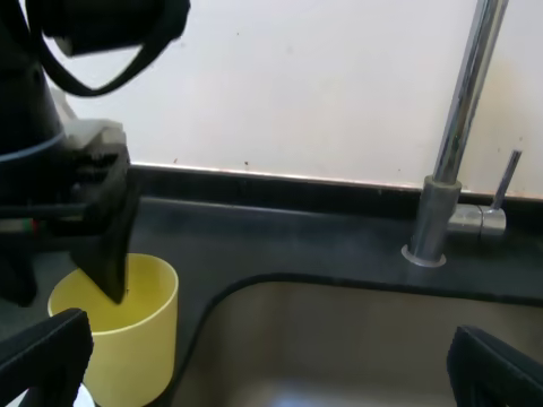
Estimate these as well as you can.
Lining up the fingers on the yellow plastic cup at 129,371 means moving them 82 mm to the left and 107 mm down.
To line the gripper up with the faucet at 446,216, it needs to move 172 mm to the right.
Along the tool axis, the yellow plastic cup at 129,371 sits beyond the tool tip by 71 mm.
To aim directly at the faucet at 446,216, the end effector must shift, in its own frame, down.
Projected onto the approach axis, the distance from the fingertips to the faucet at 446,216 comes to 255 mm.
